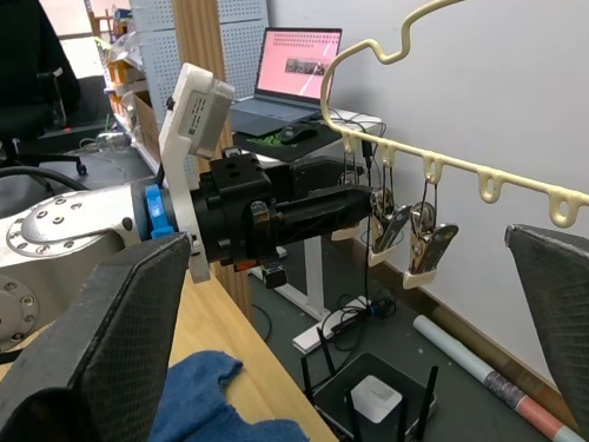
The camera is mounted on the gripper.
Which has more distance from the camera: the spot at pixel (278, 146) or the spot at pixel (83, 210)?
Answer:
the spot at pixel (278, 146)
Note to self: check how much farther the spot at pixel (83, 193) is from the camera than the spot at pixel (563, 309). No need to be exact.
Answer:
17cm
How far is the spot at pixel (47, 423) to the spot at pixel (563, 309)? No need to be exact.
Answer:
8cm
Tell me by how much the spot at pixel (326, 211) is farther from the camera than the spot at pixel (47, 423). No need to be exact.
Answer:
20cm
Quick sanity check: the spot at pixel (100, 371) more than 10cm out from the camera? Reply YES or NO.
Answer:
NO
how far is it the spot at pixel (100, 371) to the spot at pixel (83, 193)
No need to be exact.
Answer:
21cm
